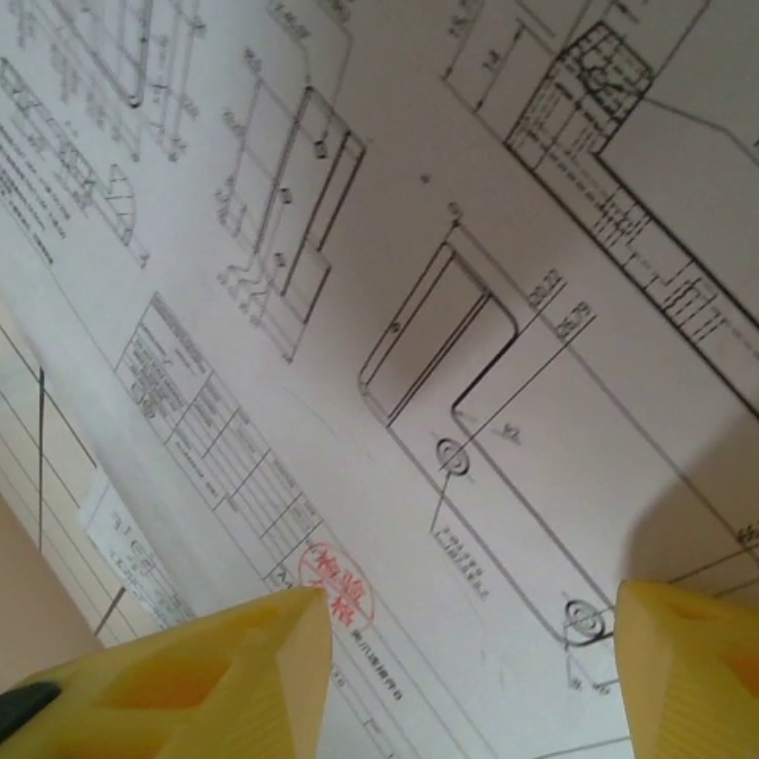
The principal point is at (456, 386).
Work out the vector from the gripper's fingertips to the drawing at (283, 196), giving x, y, z in cm along the camera axes x forward, y left, z up. (2.7, 3.5, 7.1)
Tell me the x, y, z offset in cm from the gripper's fingertips to the round red stamp, along camera axes x forward, y left, z up. (8.2, 3.8, -1.7)
